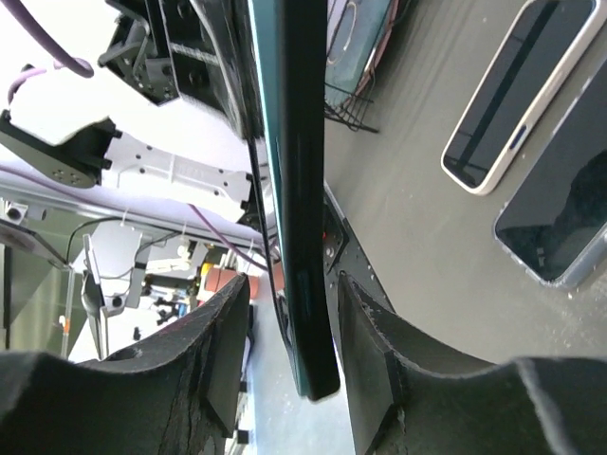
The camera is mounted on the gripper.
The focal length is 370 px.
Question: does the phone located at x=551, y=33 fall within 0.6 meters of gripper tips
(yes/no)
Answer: yes

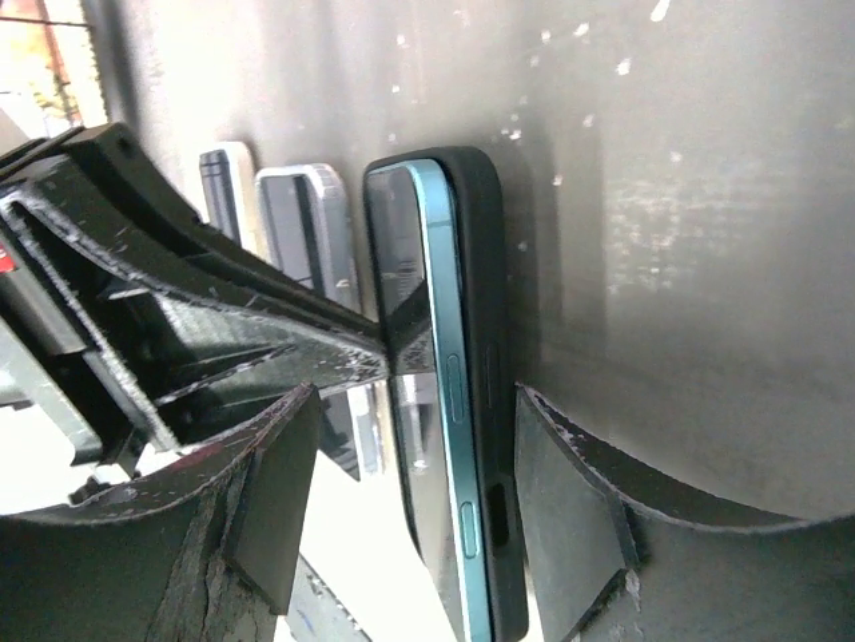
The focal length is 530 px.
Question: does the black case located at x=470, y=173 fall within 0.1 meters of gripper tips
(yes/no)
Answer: yes

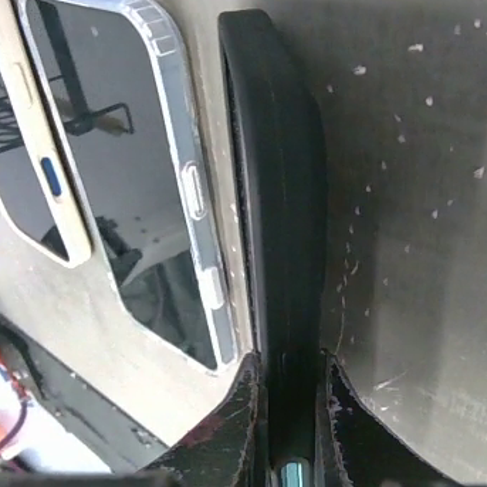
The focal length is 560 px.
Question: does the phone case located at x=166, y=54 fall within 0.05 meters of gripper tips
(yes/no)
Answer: no

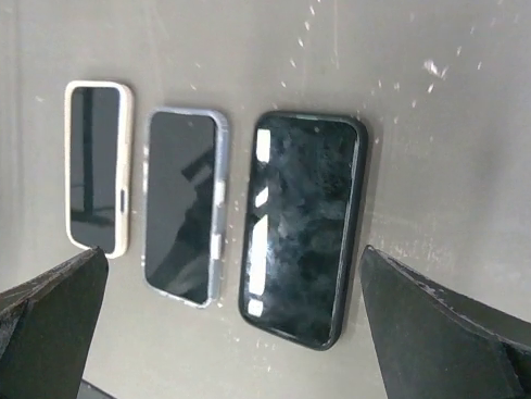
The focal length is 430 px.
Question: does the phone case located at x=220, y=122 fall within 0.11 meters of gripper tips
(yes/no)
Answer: no

